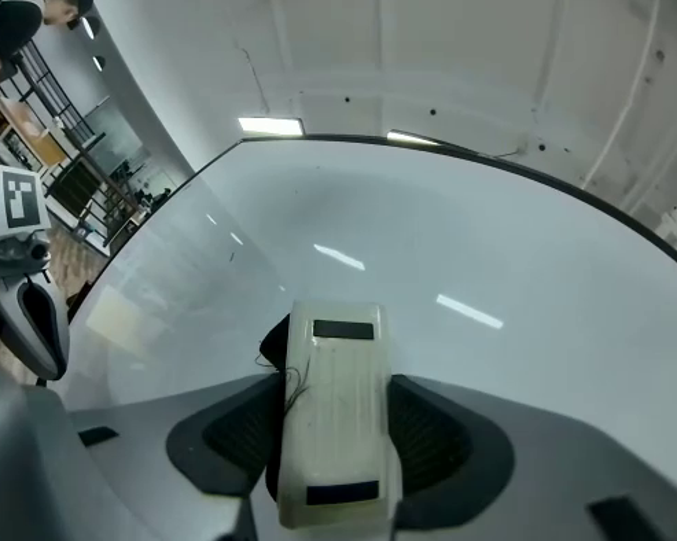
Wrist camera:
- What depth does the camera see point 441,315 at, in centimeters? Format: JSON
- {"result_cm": 12.5}
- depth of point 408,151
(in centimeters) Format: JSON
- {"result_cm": 25.0}
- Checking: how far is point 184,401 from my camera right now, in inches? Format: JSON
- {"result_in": 4.6}
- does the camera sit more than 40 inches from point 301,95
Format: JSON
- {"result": true}
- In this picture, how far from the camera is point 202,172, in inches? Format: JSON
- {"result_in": 17.9}
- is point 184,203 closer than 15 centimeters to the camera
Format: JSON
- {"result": false}
